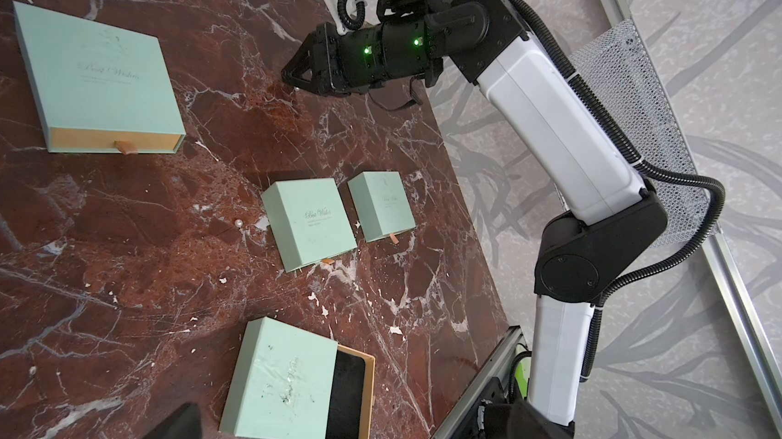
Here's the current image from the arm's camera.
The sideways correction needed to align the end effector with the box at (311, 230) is 4.8 cm left.
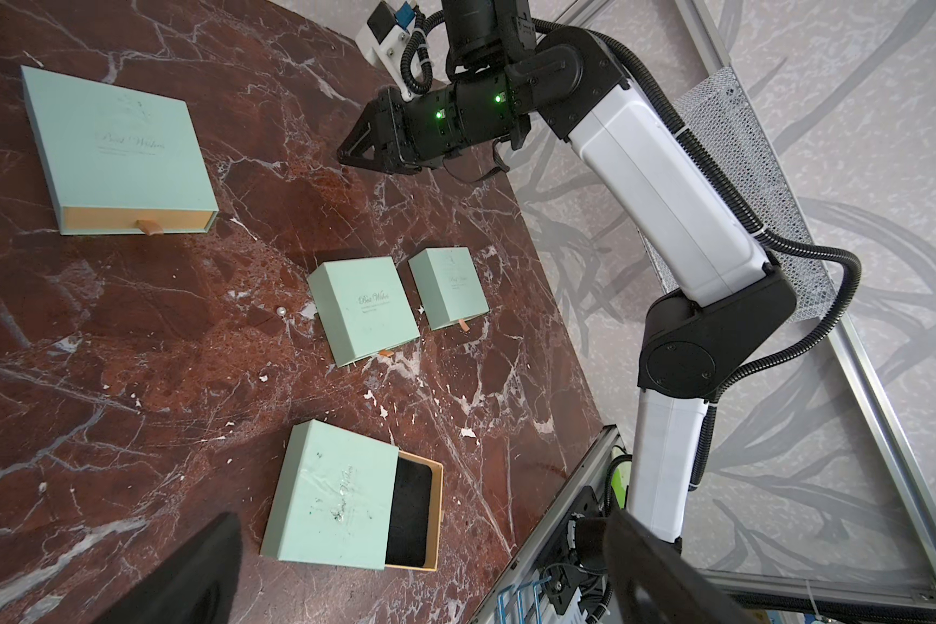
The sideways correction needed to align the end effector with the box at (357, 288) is 6.4 cm left.
